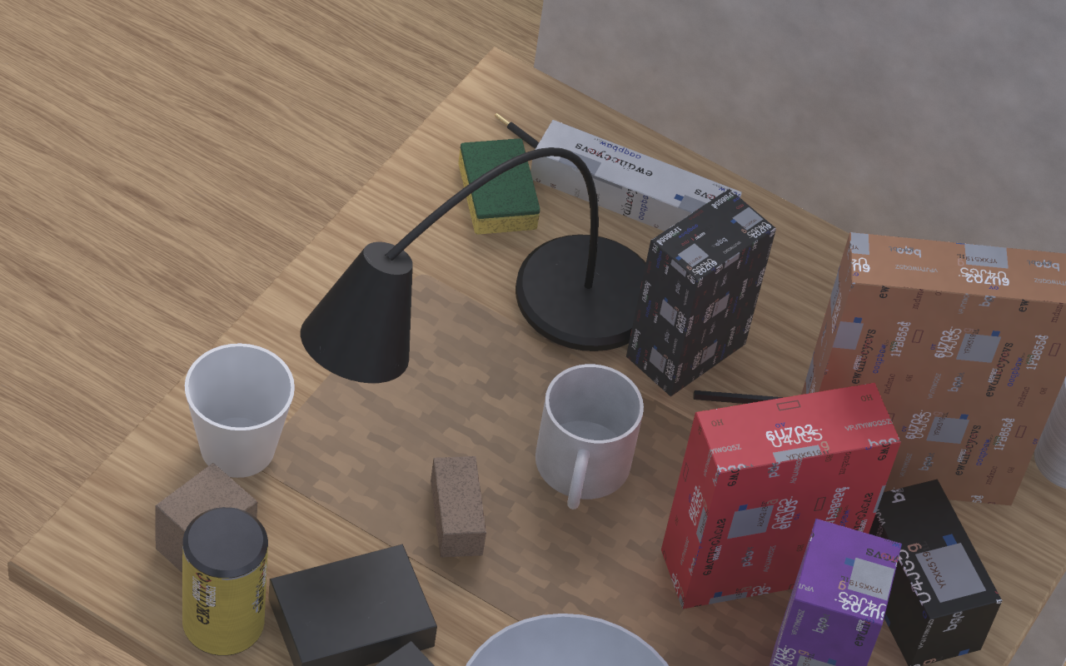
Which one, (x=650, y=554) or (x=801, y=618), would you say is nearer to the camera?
(x=801, y=618)

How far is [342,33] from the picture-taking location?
3.94 metres

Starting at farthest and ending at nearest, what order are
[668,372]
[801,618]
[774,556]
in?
[668,372]
[774,556]
[801,618]

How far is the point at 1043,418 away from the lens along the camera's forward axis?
2260 mm

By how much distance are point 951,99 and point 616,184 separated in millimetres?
322

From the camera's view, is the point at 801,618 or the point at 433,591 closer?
the point at 801,618

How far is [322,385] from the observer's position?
7.755 ft

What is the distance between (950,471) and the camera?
7.624 ft

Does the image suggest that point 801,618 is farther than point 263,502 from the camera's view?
No

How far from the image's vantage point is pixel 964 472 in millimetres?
2324

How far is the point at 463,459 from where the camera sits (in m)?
2.29

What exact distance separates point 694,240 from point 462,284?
25.5 cm

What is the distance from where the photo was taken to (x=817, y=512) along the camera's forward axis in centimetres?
219.3

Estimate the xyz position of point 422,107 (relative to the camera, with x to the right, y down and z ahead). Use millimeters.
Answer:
(-157, -320, 3866)

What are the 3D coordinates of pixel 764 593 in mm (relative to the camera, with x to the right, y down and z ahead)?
(193, 218, 2274)

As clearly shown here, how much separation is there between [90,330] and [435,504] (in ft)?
4.50

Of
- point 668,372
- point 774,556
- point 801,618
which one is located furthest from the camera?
point 668,372

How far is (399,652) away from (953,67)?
2.539 ft

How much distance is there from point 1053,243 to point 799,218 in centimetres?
24.5

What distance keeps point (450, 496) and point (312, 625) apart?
17.0 centimetres

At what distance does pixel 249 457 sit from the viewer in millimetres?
2265

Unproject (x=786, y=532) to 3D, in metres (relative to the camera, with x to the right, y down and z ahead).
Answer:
(0.206, 0.162, 2.205)

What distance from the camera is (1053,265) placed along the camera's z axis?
216.8 centimetres
